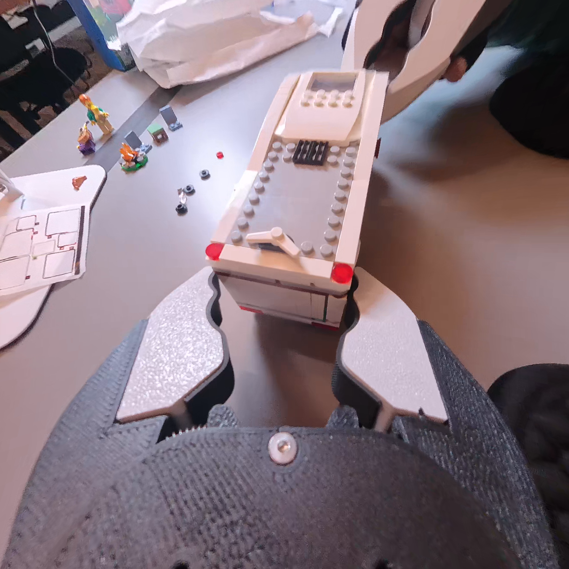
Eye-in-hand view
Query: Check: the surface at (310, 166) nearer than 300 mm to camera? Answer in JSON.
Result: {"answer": true}
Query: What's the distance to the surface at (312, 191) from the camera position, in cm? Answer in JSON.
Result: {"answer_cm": 11.6}
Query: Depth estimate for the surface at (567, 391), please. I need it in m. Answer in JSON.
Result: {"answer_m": 0.112}
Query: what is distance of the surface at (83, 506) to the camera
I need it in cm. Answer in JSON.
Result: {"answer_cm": 4.5}
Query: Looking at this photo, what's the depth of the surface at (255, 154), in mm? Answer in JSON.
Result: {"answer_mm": 132}
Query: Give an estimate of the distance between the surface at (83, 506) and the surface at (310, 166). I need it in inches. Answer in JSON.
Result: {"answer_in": 5.5}
